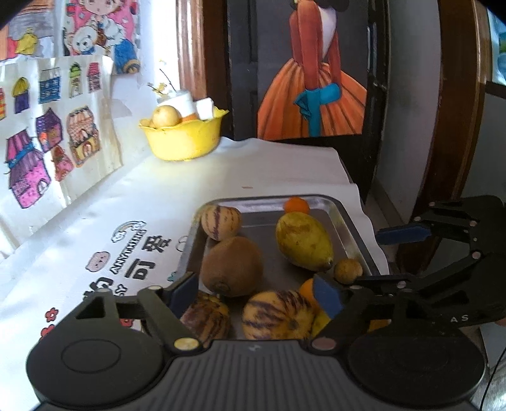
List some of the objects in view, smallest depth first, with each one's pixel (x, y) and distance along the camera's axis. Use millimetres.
1. striped pepino melon: [280, 315]; 140 mm
2. striped pepino melon: [208, 318]; 146 mm
3. orange fruit: [305, 290]; 183 mm
4. brown round fruit: [233, 267]; 194 mm
5. small brown round fruit: [346, 271]; 204 mm
6. yellow round fruit: [300, 237]; 213 mm
7. striped pepino melon: [220, 223]; 255 mm
8. orange fruit: [293, 204]; 297 mm
9. metal tray: [260, 216]; 318 mm
10. yellow round fruit: [165, 115]; 397 mm
11. yellow plastic basin: [190, 139]; 451 mm
12. white cup: [205, 107]; 508 mm

